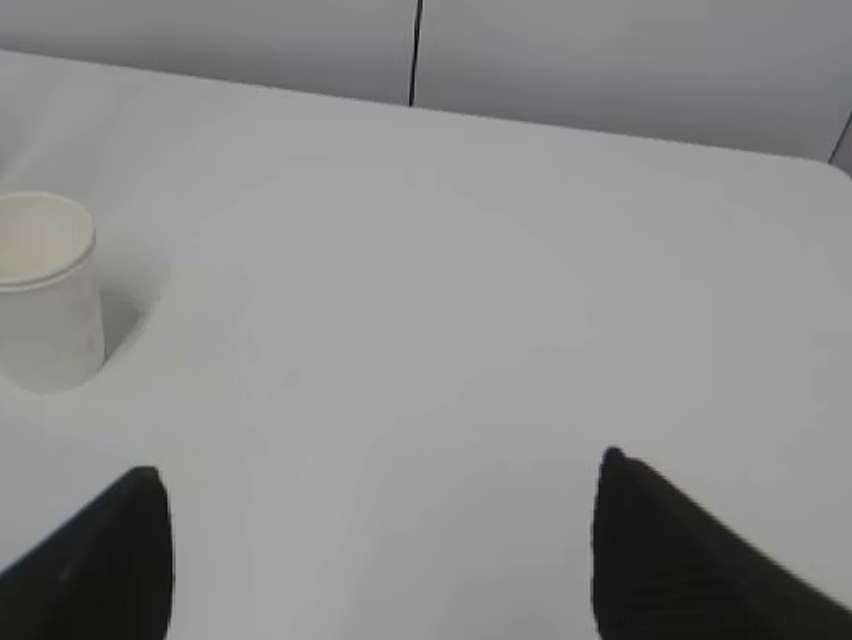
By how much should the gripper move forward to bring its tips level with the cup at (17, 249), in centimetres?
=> 33.3
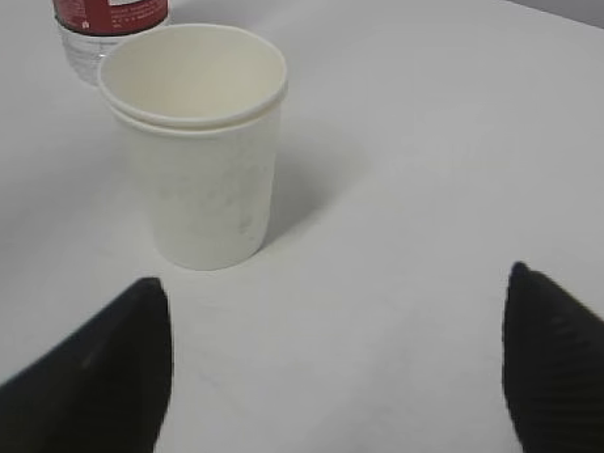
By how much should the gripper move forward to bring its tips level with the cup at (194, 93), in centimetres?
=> 17.8
